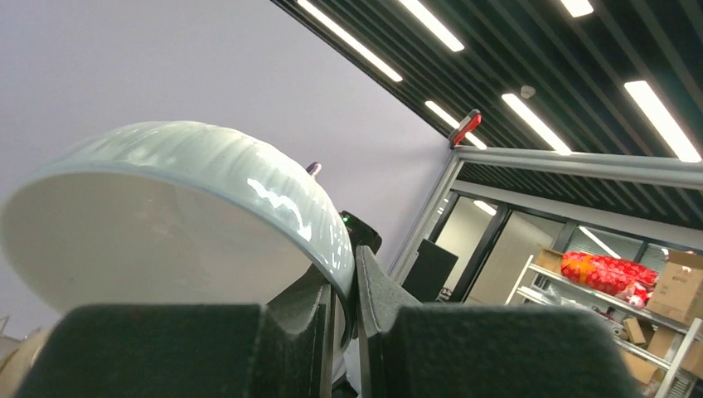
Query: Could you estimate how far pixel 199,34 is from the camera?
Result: 638 mm.
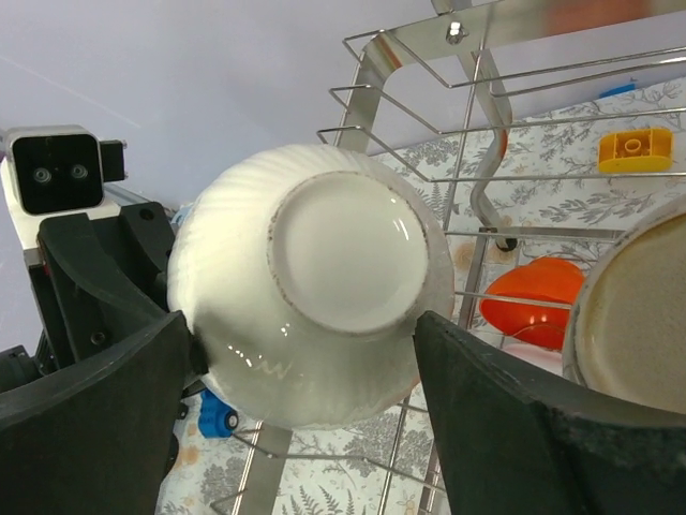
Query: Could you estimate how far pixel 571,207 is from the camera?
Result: 544 mm.
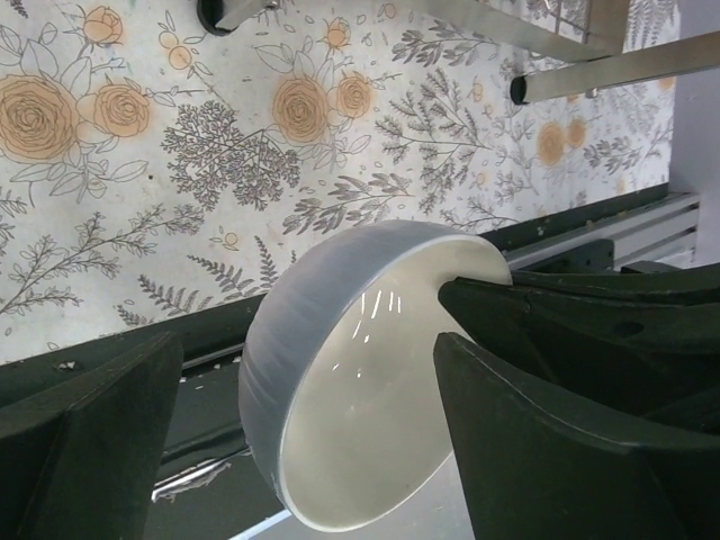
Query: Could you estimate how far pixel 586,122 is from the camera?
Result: 482 mm.
